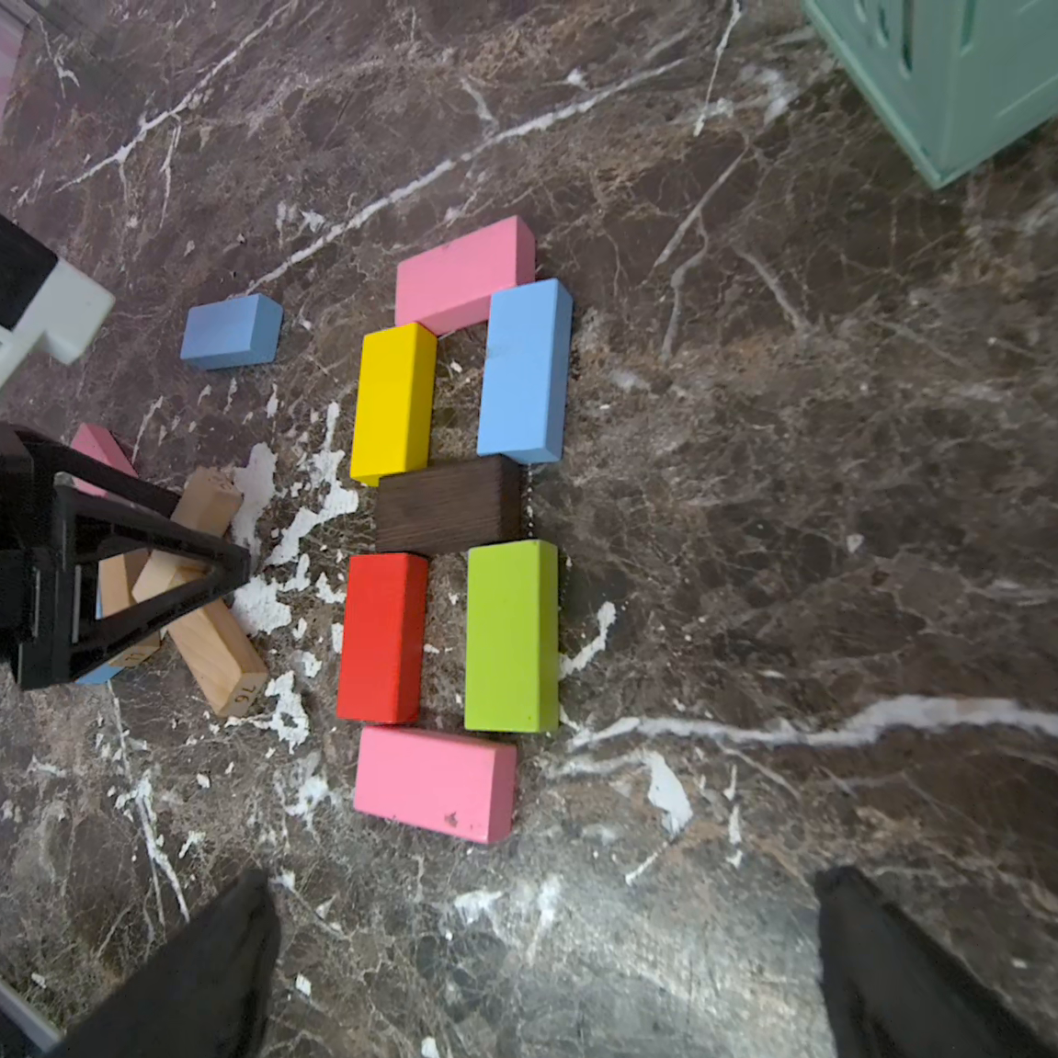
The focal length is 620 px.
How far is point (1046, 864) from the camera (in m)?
0.148
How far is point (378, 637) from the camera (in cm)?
24.0
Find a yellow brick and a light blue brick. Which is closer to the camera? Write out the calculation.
Yellow brick: pixel (393, 411), depth ≈ 25.5 cm
Light blue brick: pixel (528, 312), depth ≈ 22.9 cm
Compare the depths: 22.9 < 25.5
Closer: light blue brick
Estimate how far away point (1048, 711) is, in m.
0.152
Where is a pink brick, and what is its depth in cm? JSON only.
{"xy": [430, 779], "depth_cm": 21.7}
